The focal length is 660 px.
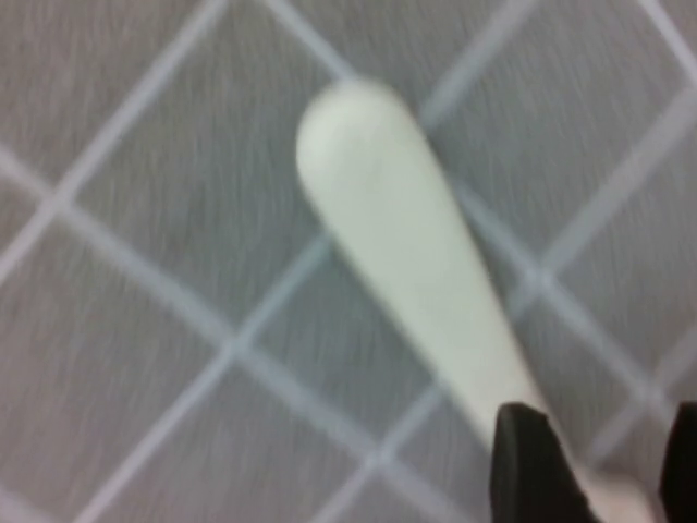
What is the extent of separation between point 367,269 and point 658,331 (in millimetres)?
69

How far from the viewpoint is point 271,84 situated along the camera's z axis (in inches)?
4.54

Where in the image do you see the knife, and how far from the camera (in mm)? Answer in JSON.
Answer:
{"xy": [402, 252], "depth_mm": 126}

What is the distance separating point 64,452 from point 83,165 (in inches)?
2.14

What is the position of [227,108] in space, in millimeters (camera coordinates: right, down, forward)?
(-21, -29, 115)

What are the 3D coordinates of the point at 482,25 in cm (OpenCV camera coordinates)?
(2.5, -4.5, 12.1)

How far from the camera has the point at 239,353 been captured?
0.127 meters

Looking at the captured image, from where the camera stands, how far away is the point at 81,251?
0.380 feet

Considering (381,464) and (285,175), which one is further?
(381,464)

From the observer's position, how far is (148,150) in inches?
4.48

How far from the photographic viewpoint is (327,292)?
0.128 metres

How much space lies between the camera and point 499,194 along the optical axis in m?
0.130

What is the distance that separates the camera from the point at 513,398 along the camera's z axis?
0.462 ft

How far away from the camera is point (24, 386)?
120 mm

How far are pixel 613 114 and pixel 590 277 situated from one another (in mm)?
33

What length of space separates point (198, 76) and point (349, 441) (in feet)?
0.254

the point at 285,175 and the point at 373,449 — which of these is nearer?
the point at 285,175
